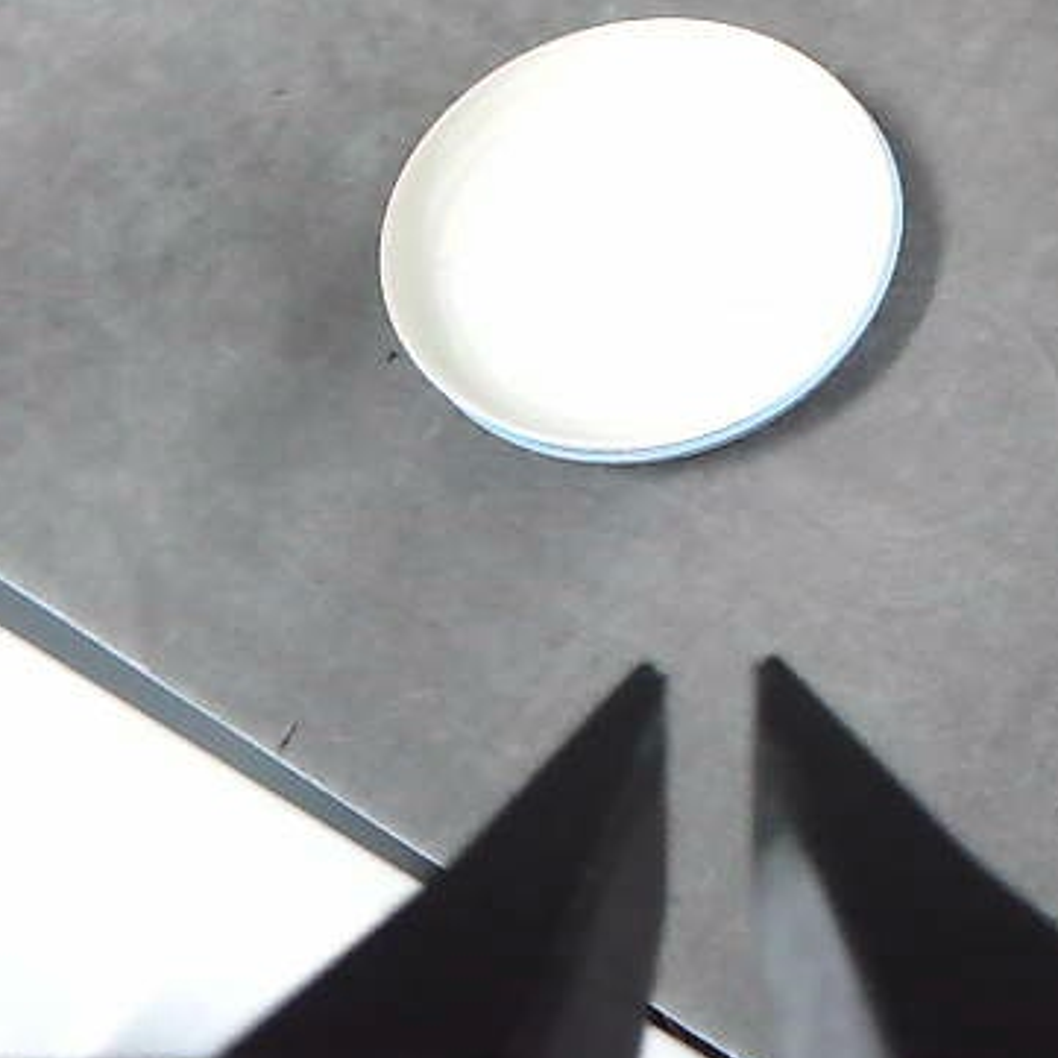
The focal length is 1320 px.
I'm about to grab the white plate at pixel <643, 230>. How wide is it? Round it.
20 centimeters
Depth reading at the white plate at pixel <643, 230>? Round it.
53 centimeters
